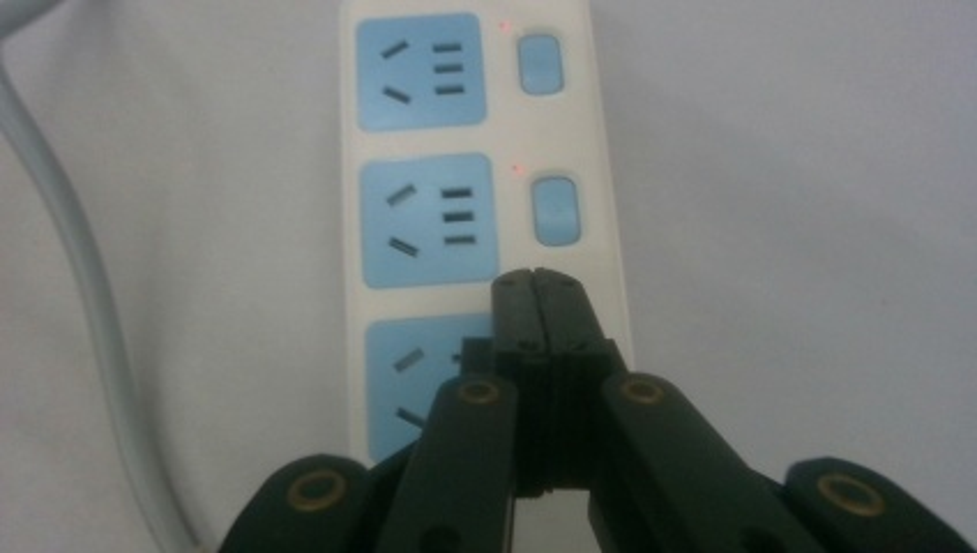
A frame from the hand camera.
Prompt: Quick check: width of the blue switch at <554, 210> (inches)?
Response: My estimate is 0.4 inches.

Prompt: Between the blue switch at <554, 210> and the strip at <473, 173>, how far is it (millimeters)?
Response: Roughly 23 millimeters.

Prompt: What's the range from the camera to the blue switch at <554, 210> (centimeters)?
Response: It's 12.8 centimeters away.

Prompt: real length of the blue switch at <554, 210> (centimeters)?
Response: Maybe 1.8 centimeters.

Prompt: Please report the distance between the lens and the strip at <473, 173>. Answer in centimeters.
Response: I'd say 12.9 centimeters.

